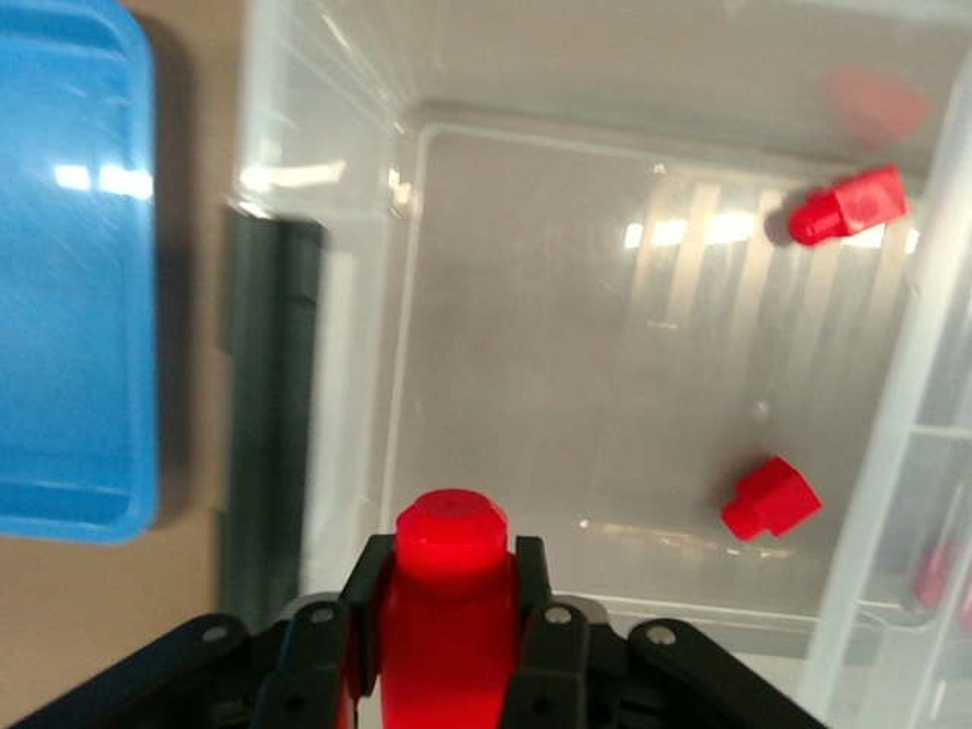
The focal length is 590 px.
**will need to grip the red block at pixel (x=778, y=500), how wide is it
(in metres) Digits only.**
0.057

**What distance separates the red block at pixel (x=778, y=500) from the camera (metres)? Digits only.**
0.378

**Find the depth of the blue tray at pixel (x=79, y=448). (in metres) Digits only.**
0.400

